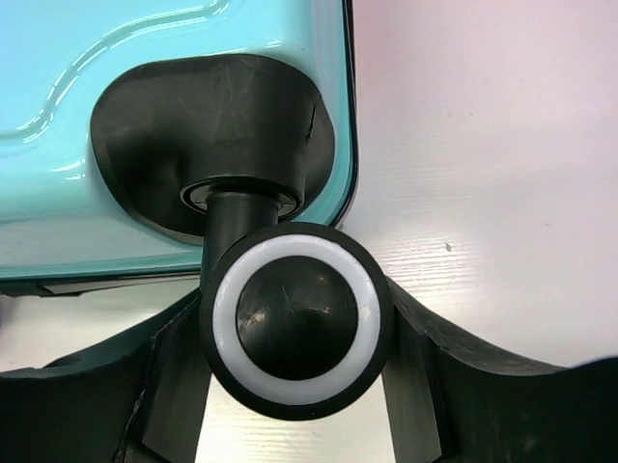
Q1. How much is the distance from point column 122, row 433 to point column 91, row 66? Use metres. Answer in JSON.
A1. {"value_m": 0.124}

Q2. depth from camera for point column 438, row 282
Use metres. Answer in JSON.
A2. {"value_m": 0.320}

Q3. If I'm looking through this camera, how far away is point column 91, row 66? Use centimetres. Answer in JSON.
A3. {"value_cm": 13.4}

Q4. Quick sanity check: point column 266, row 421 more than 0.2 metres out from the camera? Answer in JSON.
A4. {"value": true}

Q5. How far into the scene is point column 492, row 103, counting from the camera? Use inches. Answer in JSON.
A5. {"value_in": 13.6}

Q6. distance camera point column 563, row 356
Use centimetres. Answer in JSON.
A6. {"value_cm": 29.2}

